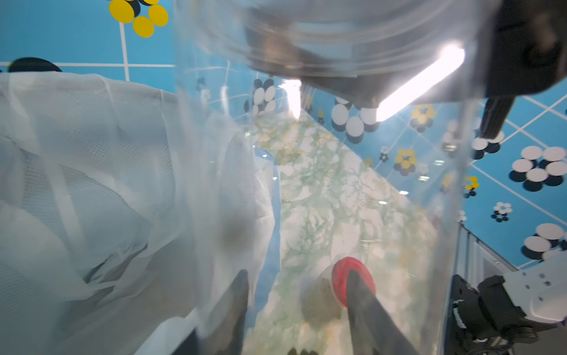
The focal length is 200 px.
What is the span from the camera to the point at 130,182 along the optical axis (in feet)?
0.822

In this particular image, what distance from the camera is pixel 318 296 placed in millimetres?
366

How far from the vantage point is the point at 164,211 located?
29.5 centimetres

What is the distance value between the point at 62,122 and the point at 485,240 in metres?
1.007

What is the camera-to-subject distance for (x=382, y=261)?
41.7cm

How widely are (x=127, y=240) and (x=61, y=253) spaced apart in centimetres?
8.3

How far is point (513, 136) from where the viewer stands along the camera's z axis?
1.726ft

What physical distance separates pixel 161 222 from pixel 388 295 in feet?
1.387

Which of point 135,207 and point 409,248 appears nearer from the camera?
point 135,207

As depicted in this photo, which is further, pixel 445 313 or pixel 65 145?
pixel 445 313

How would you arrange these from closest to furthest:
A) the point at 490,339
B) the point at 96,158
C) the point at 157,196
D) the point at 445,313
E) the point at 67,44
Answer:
the point at 96,158 < the point at 157,196 < the point at 67,44 < the point at 490,339 < the point at 445,313

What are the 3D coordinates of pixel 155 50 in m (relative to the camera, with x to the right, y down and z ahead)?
(-0.282, -0.222, 0.402)

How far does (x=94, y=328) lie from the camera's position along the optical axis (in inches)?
9.56

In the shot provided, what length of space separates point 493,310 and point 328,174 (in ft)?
1.281

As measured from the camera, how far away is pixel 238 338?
2.35 inches

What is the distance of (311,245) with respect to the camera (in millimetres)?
426

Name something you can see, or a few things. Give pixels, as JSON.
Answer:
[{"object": "tall clear jar", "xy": [398, 184]}]

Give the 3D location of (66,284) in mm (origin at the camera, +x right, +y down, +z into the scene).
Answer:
(-274, 133, 239)
